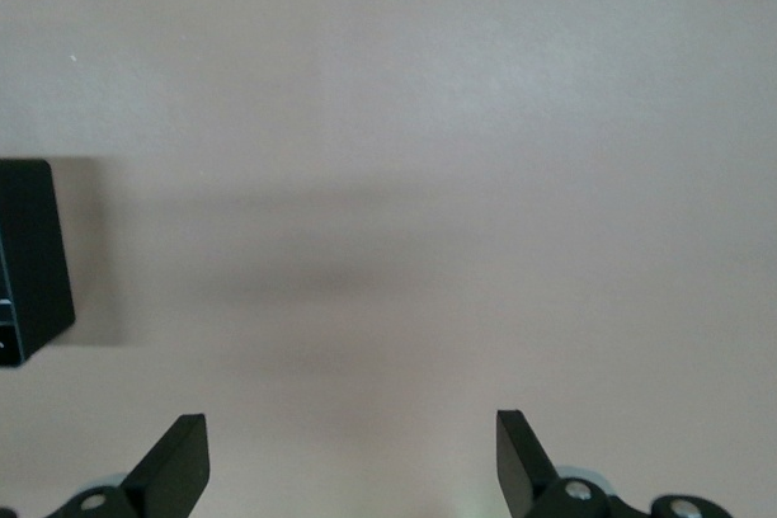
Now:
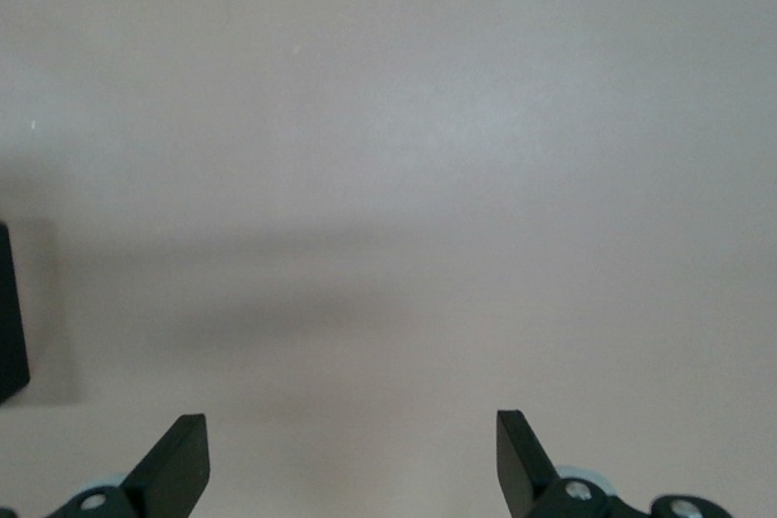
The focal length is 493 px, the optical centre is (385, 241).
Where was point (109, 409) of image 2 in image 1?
[152, 352]
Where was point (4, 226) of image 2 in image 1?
[45, 163]
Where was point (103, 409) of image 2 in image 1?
[146, 351]
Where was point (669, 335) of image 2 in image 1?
[739, 304]
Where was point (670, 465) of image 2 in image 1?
[726, 437]
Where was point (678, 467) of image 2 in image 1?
[734, 440]
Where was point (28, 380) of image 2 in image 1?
[74, 320]
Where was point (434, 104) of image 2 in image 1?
[500, 42]
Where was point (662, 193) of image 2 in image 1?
[748, 148]
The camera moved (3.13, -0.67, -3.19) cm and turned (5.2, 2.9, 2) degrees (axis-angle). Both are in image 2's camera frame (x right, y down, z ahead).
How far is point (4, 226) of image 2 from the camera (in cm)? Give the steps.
Match in image 1: (45, 163)
Lens distortion: small
Corrected for the turn = (45, 163) rotated by (-5.2, -2.9, -2) degrees = (8, 219)
Parallax in y = 219 - 226 = -7 px, too small to triangulate
Estimated depth ≈ 60.7 cm
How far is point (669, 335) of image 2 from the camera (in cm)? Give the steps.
Match in image 1: (739, 304)
Lens distortion: small
Corrected for the turn = (739, 304) rotated by (-5.2, -2.9, -2) degrees = (710, 335)
Parallax in x = 710 - 669 = 41 px
Pixels from centre = 710 - 385 = 325 px
Depth = (focal length × move right - pixels from centre × move ahead) / parallax = (493 × 3.13 - 325 × (-3.19)) / 41 = (1543.09 - (-1036.75)) / 41 = 2579.84 / 41 = 62.9 cm
